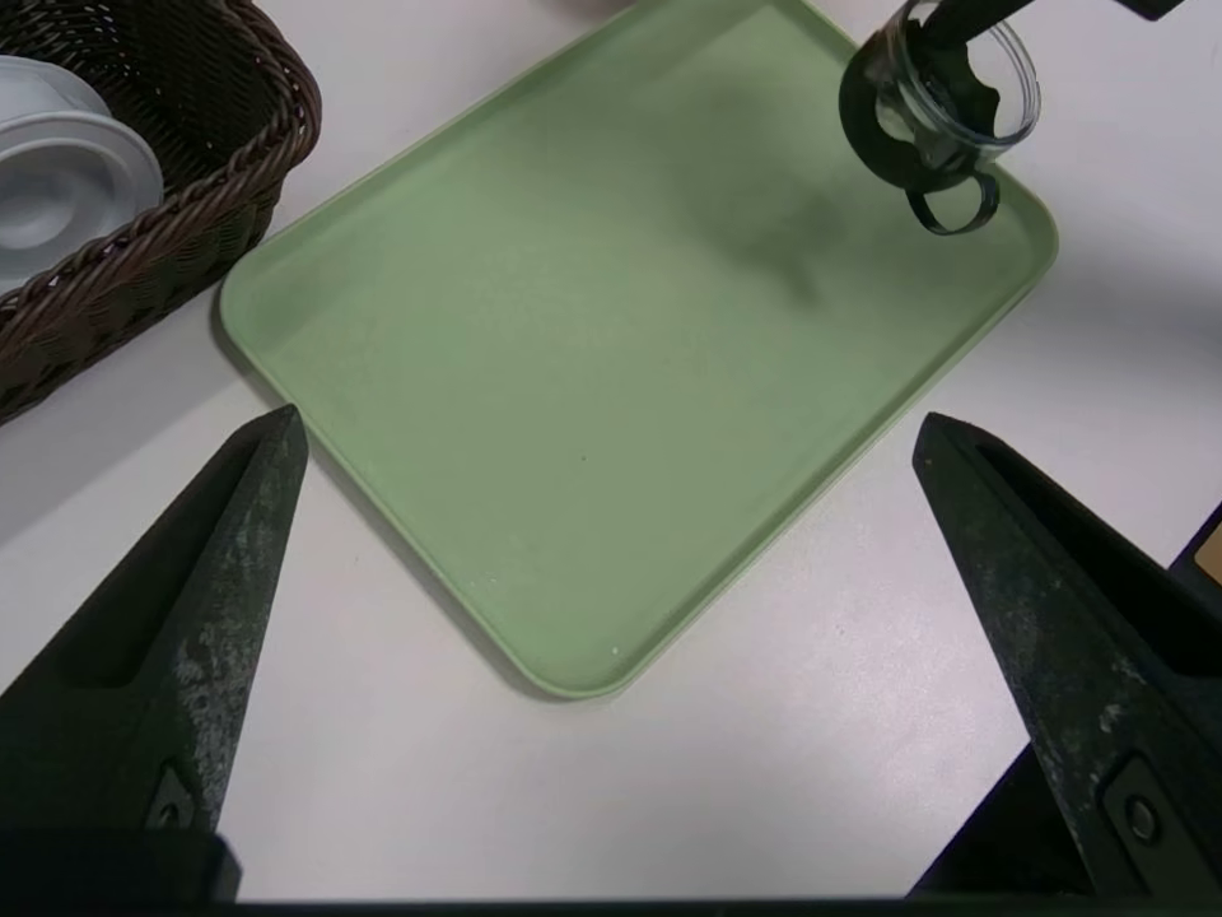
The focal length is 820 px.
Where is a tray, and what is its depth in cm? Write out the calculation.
Location: (559, 381)
Opposite edges: (488, 100), (823, 492)
Apparent span = √((823 - 488)² + (492 - 100)²) = 516 px
Actual span ≈ 27.3 cm
Distance from the camera = focal length × actual span / apparent span = 820 × 27.3 / 516 = 43.4 cm
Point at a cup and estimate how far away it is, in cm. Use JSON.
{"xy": [936, 108], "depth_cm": 32.3}
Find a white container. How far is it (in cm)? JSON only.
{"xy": [0, 205], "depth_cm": 30.9}
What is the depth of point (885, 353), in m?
0.418
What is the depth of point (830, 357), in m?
0.415
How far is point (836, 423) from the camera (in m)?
0.403
